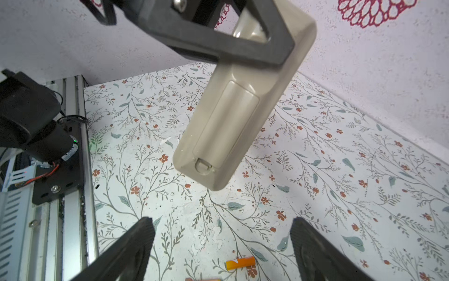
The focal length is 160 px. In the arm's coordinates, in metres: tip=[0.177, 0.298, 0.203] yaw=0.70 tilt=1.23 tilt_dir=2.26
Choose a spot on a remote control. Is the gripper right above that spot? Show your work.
Remote control: at (226, 131)
Spot straight below the gripper: (217, 267)
Offset right in the image ≈ 0.003 m
Offset up in the image ≈ 0.049 m
Image right, in the arm's axes = (cos(yaw), sin(yaw)) = (cos(0.70), sin(0.70)) = (0.765, 0.644)
Image up, in the arm's axes = (-sin(yaw), cos(yaw)) = (-0.644, 0.765)
Move = offset right * image right + offset up * image up = 0.003 * (0.765, 0.644) + 0.049 * (-0.644, 0.765) = (-0.029, 0.039) m
Target = tip + move = (0.177, 0.298) + (-0.029, 0.039) = (0.148, 0.337) m
Length of the move = sqrt((-0.029)^2 + 0.039^2) = 0.049 m
Lined up (within 0.02 m)? 0.049 >= 0.02, so no
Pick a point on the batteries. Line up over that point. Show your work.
Batteries: at (240, 264)
Spot straight below the gripper: (217, 267)
Offset right in the image ≈ 0.034 m
Offset up in the image ≈ 0.003 m
Image right, in the arm's axes = (cos(yaw), sin(yaw)) = (cos(0.70), sin(0.70)) = (0.765, 0.644)
Image up, in the arm's axes = (-sin(yaw), cos(yaw)) = (-0.644, 0.765)
Move = offset right * image right + offset up * image up = 0.034 * (0.765, 0.644) + 0.003 * (-0.644, 0.765) = (0.024, 0.024) m
Target = tip + move = (0.177, 0.298) + (0.024, 0.024) = (0.201, 0.322) m
Length of the move = sqrt(0.024^2 + 0.024^2) = 0.034 m
Already lined up (within 0.02 m)? 0.034 >= 0.02, so no
